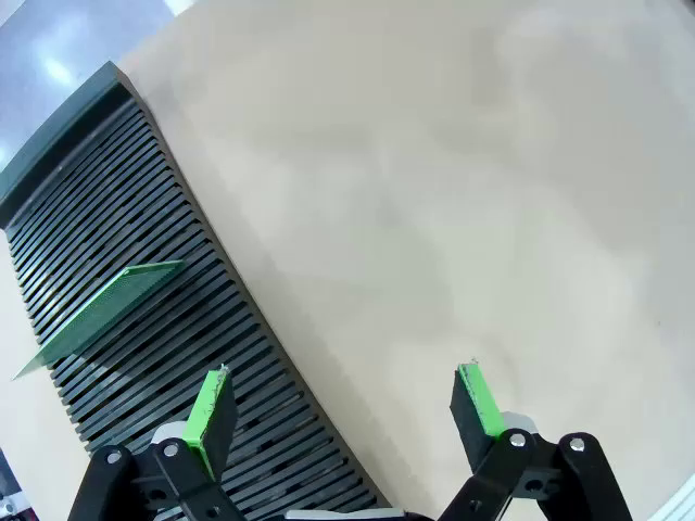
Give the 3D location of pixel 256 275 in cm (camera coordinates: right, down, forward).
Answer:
(-6.0, 0.6, 25.7)

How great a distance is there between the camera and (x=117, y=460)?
0.082 metres

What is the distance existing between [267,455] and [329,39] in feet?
0.989

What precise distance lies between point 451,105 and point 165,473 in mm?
271

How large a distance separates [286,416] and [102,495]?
0.156m

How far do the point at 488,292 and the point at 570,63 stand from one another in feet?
0.672

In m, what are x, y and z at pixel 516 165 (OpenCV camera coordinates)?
(0.117, -0.070, 0.249)

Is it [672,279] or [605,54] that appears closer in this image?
[672,279]

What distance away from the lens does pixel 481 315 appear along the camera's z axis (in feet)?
0.787

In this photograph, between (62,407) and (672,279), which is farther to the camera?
(62,407)

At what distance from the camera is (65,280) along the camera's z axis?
9.76 inches

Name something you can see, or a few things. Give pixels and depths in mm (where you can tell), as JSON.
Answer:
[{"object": "PCB", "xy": [103, 309]}, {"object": "black slotted rack", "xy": [164, 228], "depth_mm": 244}]

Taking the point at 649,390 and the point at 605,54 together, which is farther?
the point at 605,54

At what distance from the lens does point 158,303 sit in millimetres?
238

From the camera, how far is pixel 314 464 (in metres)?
0.216

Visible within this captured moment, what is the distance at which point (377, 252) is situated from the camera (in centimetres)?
25.1

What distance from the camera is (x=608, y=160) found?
243 millimetres

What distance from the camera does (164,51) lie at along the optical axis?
0.959 feet
